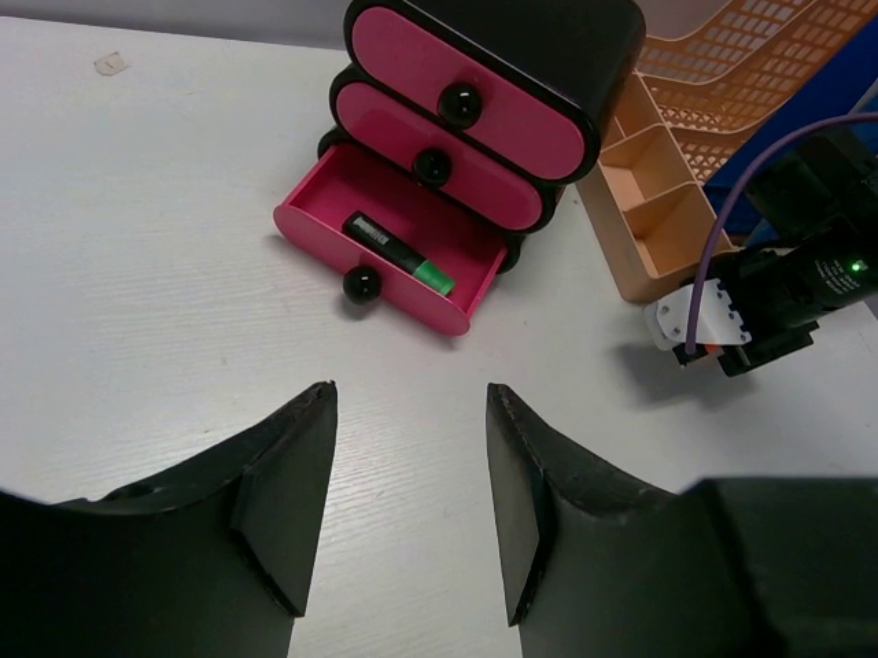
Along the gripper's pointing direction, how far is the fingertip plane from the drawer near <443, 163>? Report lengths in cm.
27.2 cm.
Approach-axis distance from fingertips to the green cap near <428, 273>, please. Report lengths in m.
0.239 m.
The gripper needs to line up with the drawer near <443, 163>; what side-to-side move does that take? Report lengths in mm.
Right by 15 mm.
